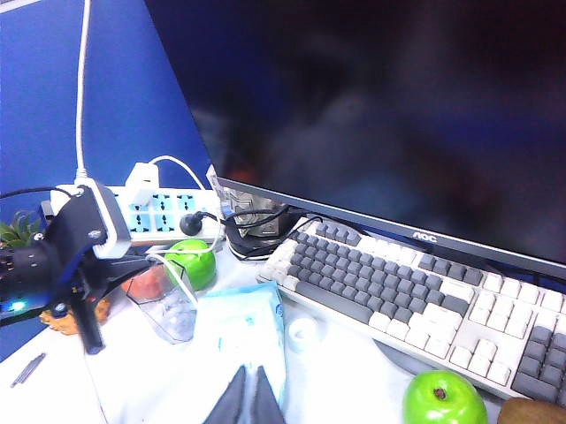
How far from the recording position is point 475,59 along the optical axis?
261 mm

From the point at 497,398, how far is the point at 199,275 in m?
0.42

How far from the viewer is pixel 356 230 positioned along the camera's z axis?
24.26 inches

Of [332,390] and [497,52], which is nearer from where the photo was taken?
[497,52]

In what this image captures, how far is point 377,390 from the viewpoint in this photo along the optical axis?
0.47 m

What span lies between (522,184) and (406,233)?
13.2cm

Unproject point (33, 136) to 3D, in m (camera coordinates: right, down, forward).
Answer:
(-0.363, -0.106, 0.575)

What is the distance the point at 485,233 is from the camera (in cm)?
35.1

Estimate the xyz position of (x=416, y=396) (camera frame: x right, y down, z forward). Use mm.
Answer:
(123, 177, 386)

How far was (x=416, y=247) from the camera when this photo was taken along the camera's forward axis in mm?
556

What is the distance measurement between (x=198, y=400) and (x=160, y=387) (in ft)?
0.34

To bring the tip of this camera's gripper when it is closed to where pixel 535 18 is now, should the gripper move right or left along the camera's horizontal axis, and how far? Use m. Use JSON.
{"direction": "right", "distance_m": 0.149}

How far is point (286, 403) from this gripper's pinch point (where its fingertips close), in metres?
0.43

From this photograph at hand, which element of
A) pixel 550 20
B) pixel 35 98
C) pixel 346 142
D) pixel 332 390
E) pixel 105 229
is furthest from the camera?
pixel 35 98

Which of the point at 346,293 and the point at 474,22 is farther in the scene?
the point at 346,293

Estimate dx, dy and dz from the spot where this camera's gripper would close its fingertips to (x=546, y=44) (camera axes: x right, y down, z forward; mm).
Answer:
(158, -133, 136)

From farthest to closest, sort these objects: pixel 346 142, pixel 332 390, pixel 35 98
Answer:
1. pixel 35 98
2. pixel 332 390
3. pixel 346 142

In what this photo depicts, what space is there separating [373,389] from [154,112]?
1.881 ft

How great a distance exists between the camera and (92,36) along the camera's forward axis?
23.98 inches

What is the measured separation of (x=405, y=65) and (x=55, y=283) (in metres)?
0.34

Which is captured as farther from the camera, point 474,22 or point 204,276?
point 204,276

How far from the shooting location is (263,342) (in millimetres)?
507

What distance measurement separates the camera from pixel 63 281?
1.164ft

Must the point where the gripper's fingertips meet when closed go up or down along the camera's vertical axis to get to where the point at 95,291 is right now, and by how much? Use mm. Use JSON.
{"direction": "down", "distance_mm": 37}

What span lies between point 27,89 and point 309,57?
17.17 inches

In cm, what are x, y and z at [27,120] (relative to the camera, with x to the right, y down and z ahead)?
(-36.4, -12.6, 56.5)

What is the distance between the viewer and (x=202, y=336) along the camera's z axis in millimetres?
533
